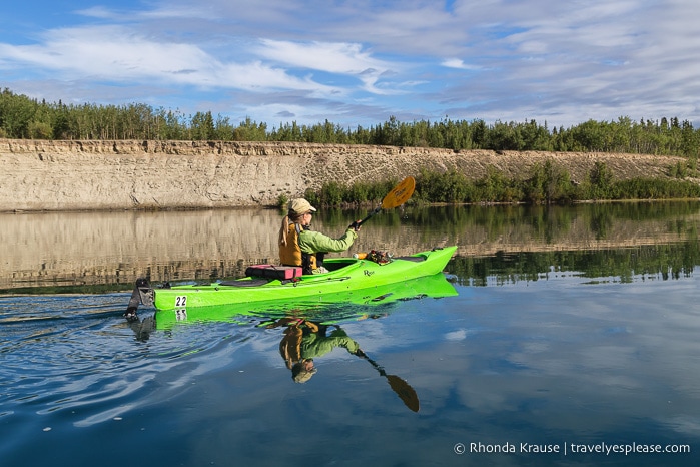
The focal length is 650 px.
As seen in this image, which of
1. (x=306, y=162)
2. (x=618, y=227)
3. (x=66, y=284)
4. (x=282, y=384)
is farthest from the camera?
(x=306, y=162)

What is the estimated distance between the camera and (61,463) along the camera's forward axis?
5500 millimetres

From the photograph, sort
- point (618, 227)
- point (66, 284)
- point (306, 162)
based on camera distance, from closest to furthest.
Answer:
point (66, 284) → point (618, 227) → point (306, 162)

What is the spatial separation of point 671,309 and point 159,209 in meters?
60.2

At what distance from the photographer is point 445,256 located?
1736 centimetres

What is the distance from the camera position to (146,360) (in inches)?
336

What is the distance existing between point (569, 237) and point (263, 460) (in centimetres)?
2232

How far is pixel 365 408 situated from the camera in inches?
265

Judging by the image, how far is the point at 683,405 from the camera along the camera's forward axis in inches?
262

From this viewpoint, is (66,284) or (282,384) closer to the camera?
(282,384)

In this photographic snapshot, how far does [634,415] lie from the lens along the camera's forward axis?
6.42m

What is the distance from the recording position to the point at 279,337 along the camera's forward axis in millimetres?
9906

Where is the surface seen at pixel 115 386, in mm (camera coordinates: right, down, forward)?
(-2679, 1746, 7418)

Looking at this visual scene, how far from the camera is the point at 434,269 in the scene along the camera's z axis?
16828 millimetres

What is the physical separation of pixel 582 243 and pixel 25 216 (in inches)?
1814

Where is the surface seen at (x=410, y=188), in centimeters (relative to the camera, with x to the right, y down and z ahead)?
(162, -120, 1747)

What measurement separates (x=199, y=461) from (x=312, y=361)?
3088 millimetres

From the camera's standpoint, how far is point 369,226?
35000 mm

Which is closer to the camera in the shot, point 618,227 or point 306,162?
point 618,227

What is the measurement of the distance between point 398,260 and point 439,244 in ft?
27.2

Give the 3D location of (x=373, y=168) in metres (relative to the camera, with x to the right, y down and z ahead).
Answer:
(2.70, -7.57, 76.00)

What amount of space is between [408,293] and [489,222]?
2240 cm

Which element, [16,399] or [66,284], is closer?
[16,399]
